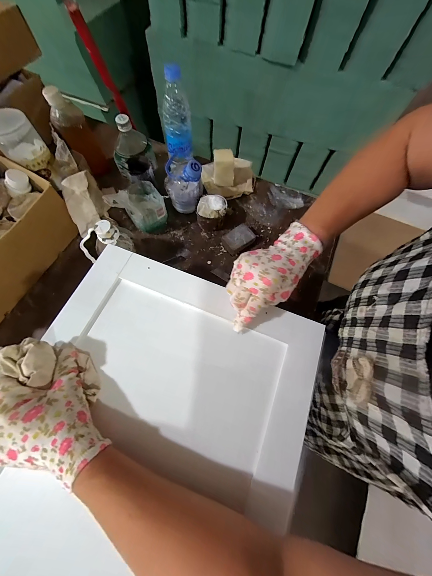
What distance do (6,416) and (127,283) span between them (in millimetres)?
185

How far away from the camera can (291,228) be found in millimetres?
292

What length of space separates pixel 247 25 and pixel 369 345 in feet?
3.23

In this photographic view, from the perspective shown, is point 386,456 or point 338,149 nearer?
point 386,456

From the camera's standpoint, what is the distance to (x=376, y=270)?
249 millimetres

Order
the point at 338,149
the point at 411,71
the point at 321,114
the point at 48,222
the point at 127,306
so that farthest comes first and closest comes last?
the point at 338,149 > the point at 321,114 > the point at 411,71 > the point at 48,222 > the point at 127,306

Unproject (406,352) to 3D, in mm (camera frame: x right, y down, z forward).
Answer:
(158, 54, 173)

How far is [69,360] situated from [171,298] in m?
0.14

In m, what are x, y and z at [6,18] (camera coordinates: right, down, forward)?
(-0.457, -0.588, 0.453)

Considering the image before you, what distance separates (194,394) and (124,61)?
1.54m

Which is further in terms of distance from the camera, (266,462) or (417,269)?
(266,462)

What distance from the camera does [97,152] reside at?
0.52 metres

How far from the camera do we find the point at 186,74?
82.3 centimetres

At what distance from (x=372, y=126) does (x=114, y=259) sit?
1072mm

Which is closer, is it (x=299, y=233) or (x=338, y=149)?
(x=299, y=233)

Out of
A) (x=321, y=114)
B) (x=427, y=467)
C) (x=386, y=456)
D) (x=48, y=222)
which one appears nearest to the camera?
(x=427, y=467)

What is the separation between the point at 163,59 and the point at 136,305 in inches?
40.77

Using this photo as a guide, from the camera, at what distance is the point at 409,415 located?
0.517 feet

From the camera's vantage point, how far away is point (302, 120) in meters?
0.84

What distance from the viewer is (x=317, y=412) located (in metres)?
0.37

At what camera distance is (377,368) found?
0.19 m

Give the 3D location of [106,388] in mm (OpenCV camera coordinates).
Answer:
(-138, 126, 262)

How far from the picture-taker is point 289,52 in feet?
2.20
